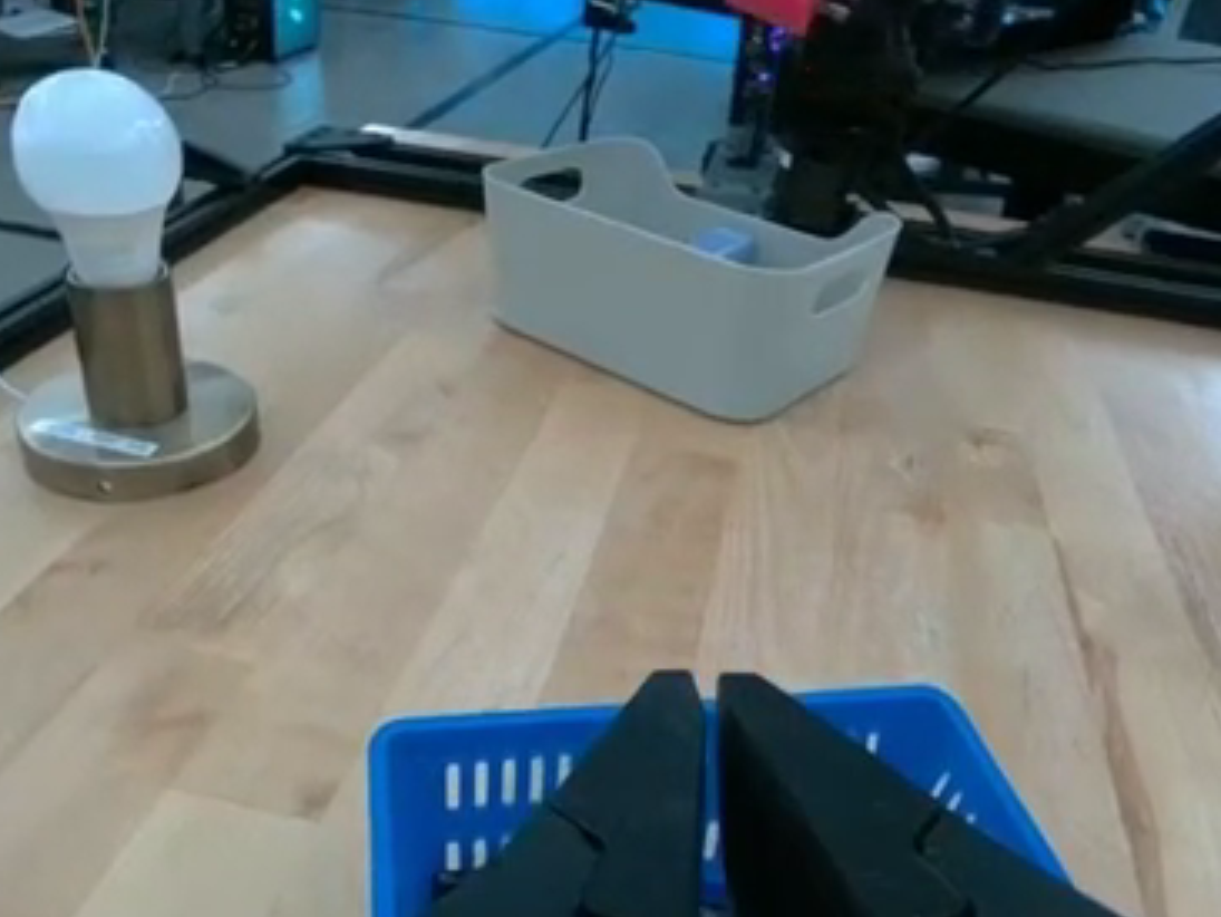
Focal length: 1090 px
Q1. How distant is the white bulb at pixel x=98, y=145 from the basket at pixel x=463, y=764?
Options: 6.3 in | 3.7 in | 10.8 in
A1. 10.8 in

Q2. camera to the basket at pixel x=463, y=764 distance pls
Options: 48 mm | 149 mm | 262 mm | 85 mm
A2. 262 mm

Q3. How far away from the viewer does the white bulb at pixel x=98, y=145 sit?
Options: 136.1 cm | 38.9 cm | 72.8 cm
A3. 38.9 cm

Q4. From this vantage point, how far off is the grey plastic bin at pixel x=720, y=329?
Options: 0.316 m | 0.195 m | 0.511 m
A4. 0.511 m

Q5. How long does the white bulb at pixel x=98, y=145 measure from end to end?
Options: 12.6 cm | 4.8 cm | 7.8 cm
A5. 7.8 cm

